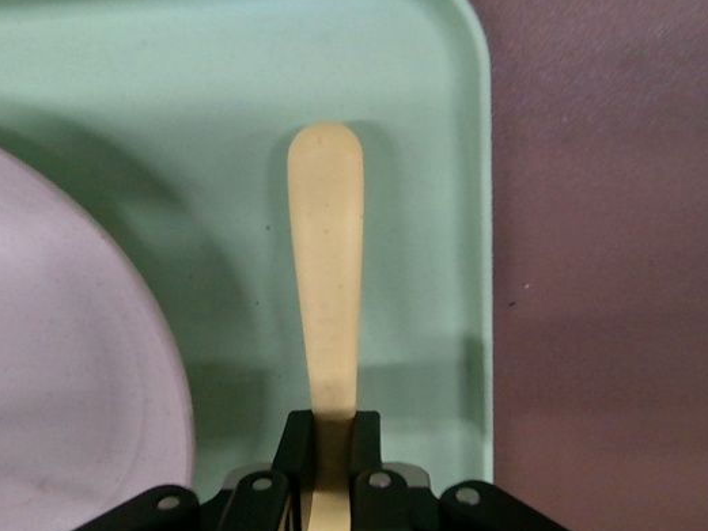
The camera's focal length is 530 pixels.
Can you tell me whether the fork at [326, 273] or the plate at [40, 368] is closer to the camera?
The fork.
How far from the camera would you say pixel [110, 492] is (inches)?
7.8 in.
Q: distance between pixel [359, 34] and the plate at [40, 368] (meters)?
0.155 m.
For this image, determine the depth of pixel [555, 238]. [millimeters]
169 mm.
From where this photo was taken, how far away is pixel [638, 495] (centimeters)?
19.6 cm.
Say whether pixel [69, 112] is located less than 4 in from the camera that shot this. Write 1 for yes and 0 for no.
0
